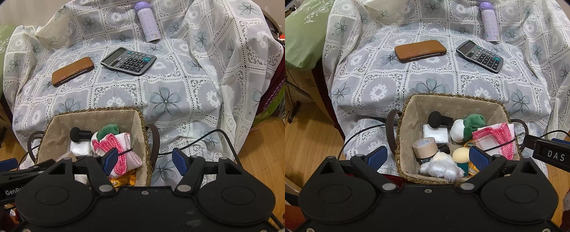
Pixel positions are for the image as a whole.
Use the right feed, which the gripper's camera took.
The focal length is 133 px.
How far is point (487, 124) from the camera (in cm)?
32.5
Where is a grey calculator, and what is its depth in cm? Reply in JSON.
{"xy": [480, 56], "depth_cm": 36.2}
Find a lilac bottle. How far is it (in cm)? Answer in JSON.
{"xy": [489, 22], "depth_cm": 40.4}
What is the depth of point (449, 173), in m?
0.188
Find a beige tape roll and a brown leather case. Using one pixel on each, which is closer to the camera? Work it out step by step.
Beige tape roll: pixel (424, 147), depth: about 24.9 cm
Brown leather case: pixel (420, 51), depth: about 35.5 cm
Depths: 24.9 < 35.5
Closer: beige tape roll
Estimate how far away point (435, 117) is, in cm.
29.6
